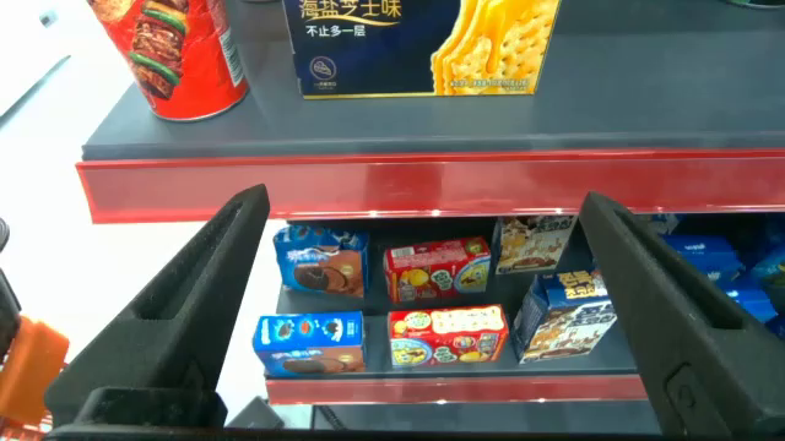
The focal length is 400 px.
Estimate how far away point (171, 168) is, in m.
0.229
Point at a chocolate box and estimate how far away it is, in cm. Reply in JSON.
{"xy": [456, 335], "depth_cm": 48.1}
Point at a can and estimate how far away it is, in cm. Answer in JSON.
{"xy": [169, 34], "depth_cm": 21.0}
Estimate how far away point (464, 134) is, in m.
0.239
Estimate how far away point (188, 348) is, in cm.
7.8
